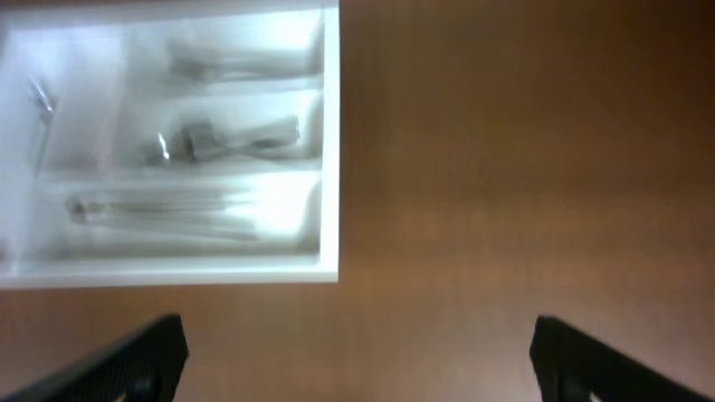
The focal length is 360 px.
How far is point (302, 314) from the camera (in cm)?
39.8
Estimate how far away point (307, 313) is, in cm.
39.8
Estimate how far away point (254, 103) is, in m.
0.489
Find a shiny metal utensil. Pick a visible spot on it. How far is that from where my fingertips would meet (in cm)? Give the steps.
Where the fingertips would meet: pixel (353, 332), depth ≈ 9.5 cm
Shiny metal utensil: pixel (192, 146), depth ≈ 47.6 cm
Forward = object depth - fingertip depth = 47.6 - 9.5 = 38.1 cm
Right of the fingertips ≈ -21.2 cm
Down from the fingertips ≈ -10.4 cm
Straight-line distance = √(forward² + right² + down²) = √(38.1² + (-21.2)² + (-10.4)²) = 44.8 cm
